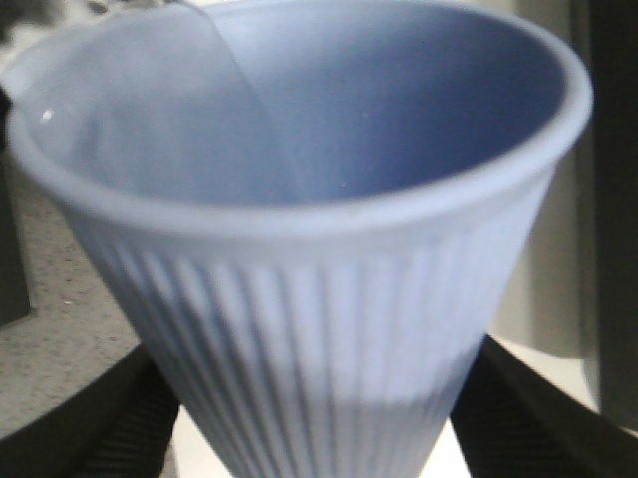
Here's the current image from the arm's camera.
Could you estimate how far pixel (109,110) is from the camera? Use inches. Maybe 4 in.
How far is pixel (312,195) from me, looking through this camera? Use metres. Its depth is about 0.13 m.
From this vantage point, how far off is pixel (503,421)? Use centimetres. About 9 cm from the camera.
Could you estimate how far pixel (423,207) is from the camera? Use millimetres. Roughly 49 mm.
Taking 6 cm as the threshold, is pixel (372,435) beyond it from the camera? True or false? True
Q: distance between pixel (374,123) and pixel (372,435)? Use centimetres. My estimate is 7 cm.
